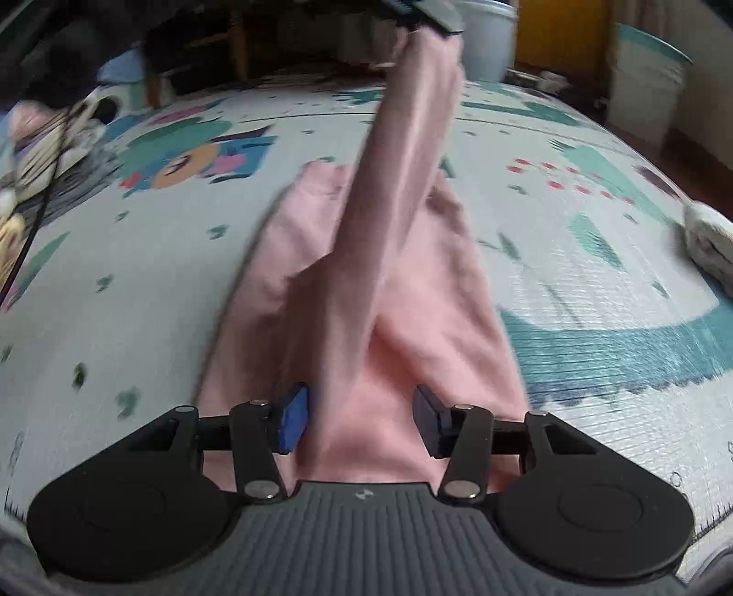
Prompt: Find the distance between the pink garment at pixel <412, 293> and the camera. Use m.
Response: About 0.230 meters

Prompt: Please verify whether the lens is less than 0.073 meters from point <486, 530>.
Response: Yes

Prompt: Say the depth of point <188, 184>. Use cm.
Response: About 42.3 centimeters

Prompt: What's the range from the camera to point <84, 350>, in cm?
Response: About 22.4 centimeters

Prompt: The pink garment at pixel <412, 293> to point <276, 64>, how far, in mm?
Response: About 1360 millimeters

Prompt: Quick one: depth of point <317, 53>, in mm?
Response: About 1141 millimeters

